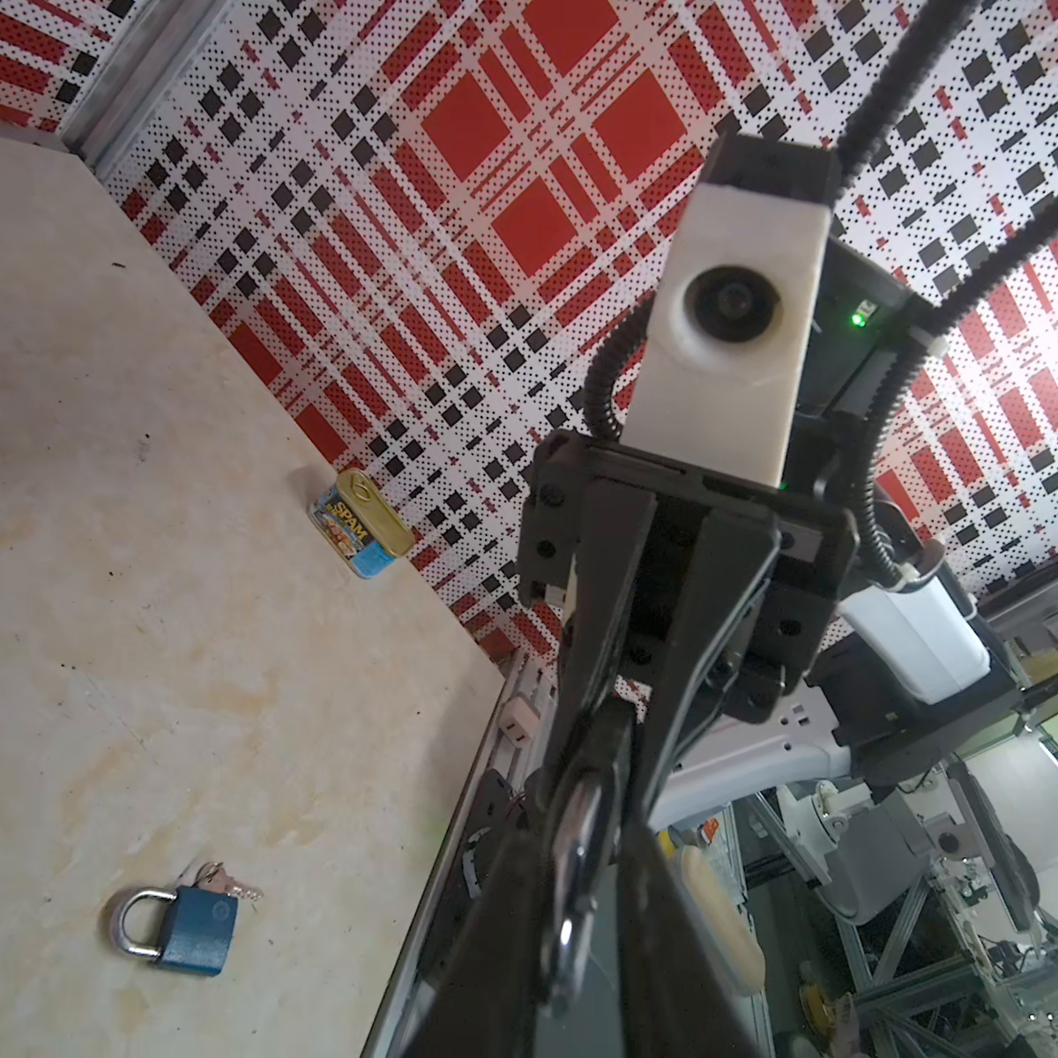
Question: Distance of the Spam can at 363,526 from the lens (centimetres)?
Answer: 60.7 centimetres

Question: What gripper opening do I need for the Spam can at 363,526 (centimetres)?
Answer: 9.2 centimetres

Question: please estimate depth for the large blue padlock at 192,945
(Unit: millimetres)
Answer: 326 millimetres

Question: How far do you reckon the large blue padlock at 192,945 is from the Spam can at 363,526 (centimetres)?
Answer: 35.2 centimetres

